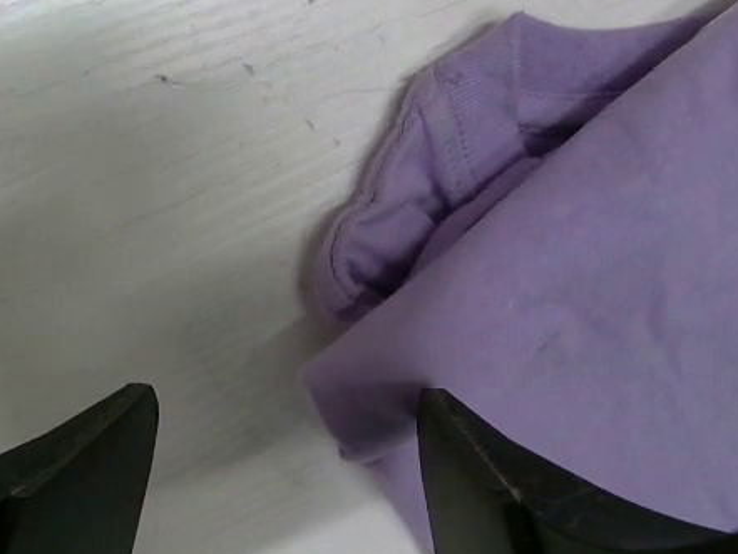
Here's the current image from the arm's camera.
Which is farther from the spot the photo was taken from, the point at <435, 434> or the point at <568, 283>?
The point at <568, 283>.
what is distance of the point at <697, 76> to the camera
16.7 cm.
Determine whether the point at <276, 7> is positioned farther from the camera than the point at <445, 248>.
No.
What's the distance to the point at <502, 210> from the camera position?
15.6 cm.
